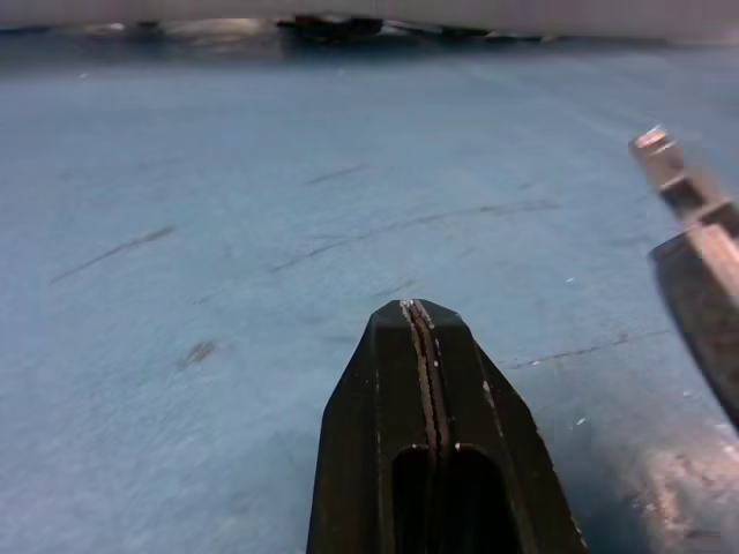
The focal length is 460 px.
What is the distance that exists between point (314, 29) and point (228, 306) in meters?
0.436

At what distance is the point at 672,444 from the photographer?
136 mm

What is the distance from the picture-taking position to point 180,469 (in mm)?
119

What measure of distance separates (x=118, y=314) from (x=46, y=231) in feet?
0.239

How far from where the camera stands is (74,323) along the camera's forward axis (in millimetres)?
156

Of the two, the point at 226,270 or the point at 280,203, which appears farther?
the point at 280,203

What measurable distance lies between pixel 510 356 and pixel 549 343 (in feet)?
0.058

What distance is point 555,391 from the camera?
0.488ft

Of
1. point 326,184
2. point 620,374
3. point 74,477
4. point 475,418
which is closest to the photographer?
point 475,418

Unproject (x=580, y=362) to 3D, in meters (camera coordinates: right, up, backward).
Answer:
(0.074, -0.028, -0.160)

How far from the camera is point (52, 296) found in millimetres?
166

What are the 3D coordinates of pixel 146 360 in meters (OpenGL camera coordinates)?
(-0.073, -0.025, -0.146)

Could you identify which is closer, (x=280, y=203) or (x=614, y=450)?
(x=614, y=450)

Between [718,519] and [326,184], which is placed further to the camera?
[326,184]

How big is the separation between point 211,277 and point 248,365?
5.0cm

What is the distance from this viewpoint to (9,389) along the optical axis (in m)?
0.135

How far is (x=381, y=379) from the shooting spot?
0.224 feet

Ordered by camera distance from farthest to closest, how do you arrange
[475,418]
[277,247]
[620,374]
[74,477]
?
[277,247], [620,374], [74,477], [475,418]

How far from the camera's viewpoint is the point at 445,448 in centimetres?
6.1

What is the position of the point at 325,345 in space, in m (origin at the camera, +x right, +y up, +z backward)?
(-0.016, -0.022, -0.156)

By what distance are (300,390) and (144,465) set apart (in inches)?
1.83

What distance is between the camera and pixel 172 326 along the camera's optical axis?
6.22 inches

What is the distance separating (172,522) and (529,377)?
0.373ft
